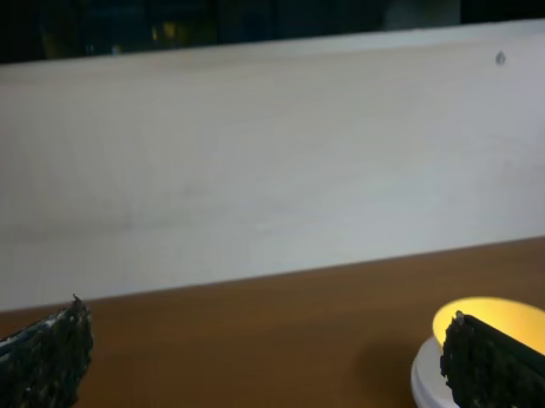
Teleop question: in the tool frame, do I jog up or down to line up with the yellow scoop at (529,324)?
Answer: down
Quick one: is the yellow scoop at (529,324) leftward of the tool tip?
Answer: no
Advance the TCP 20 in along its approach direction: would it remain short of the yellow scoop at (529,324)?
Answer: no
